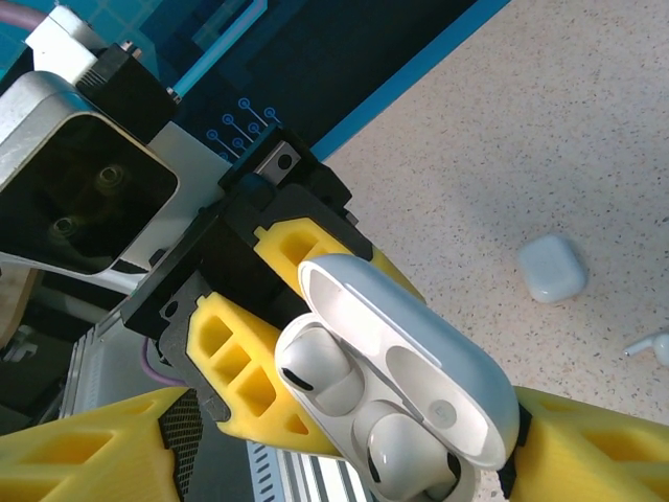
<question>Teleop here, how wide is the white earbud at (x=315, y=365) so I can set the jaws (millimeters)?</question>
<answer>Approx. 12 mm</answer>
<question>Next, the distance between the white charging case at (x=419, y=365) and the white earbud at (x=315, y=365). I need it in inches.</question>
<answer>Approx. 1.0 in</answer>
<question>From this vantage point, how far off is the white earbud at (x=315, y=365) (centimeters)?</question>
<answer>Approx. 9.1 cm</answer>
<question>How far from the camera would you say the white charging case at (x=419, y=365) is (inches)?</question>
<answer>Approx. 3.1 in</answer>
